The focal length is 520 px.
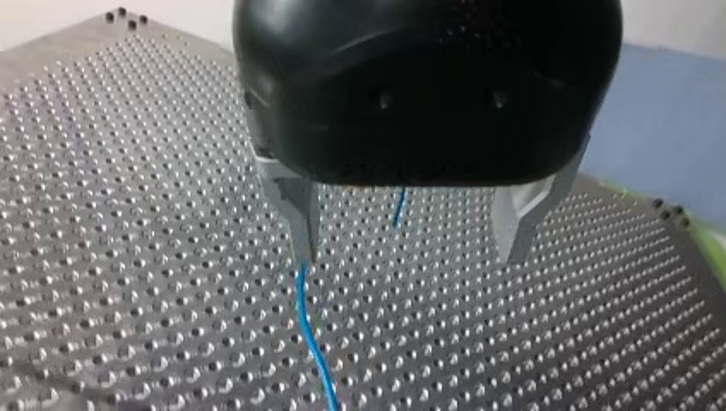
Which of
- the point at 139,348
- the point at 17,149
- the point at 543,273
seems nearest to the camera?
the point at 139,348

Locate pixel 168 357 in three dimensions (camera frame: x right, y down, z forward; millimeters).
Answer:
(-120, 81, 314)

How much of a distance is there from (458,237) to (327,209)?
0.426 ft

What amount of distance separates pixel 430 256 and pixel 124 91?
14.04 inches

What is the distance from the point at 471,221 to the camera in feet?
1.75

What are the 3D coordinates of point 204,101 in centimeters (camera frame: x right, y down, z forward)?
(-17.9, -13.1, 57.0)

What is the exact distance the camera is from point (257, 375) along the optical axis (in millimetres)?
320

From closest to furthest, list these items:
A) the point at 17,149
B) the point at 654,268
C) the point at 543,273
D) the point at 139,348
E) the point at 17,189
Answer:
the point at 139,348
the point at 17,189
the point at 17,149
the point at 543,273
the point at 654,268

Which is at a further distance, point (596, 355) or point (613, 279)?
point (613, 279)

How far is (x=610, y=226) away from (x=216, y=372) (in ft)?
1.62

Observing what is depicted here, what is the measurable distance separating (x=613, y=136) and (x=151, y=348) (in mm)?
782

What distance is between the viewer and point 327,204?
0.48m

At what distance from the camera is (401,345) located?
1.231ft

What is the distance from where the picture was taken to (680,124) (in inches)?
34.92

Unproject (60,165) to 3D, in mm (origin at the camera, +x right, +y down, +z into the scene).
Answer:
(-248, -45, 420)

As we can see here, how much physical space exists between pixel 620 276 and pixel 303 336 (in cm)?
35.5

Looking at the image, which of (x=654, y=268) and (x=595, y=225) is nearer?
(x=654, y=268)

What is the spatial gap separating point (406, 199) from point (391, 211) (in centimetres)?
3.1

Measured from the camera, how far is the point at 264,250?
0.41 meters

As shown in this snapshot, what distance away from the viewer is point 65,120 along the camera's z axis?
47.0 centimetres

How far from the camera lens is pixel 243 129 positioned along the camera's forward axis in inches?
21.69

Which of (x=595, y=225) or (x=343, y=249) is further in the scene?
(x=595, y=225)

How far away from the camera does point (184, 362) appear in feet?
1.03
